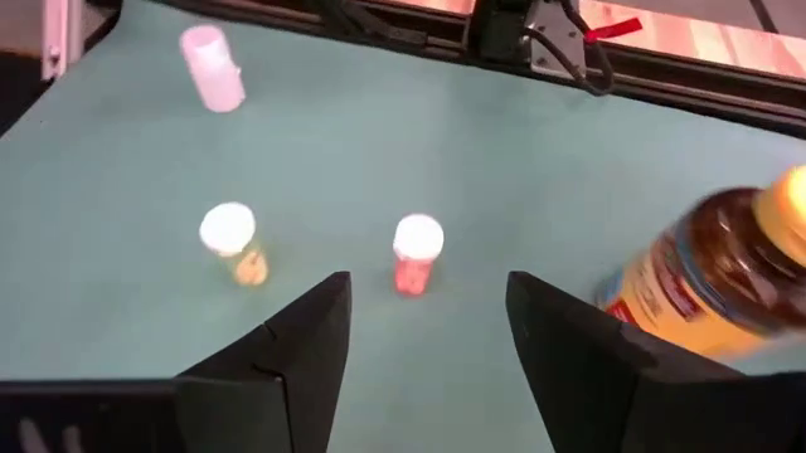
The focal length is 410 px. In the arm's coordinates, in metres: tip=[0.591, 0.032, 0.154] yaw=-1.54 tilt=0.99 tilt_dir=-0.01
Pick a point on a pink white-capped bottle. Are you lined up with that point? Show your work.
Pink white-capped bottle: pixel (418, 252)
Where the gripper would land if it went straight down: (404, 416)
Offset right in the picture ≈ 0.004 m
Offset up in the picture ≈ 0.068 m
Picture right, in the arm's axes = (cos(yaw), sin(yaw)) = (cos(-1.54), sin(-1.54)) = (0.031, -1.000)
Picture up, in the arm's axes = (-sin(yaw), cos(yaw)) = (1.000, 0.031)
Move = offset right × picture right + offset up × picture up = 0.004 × (0.031, -1.000) + 0.068 × (1.000, 0.031) = (0.068, -0.002) m
Goal = tip + move = (0.591, 0.032) + (0.068, -0.002) = (0.659, 0.030) m
Length of the move = √(0.068² + (-0.002)²) = 0.068 m
Lined up (within 0.02 m)? 0.068 ≥ 0.02, so no
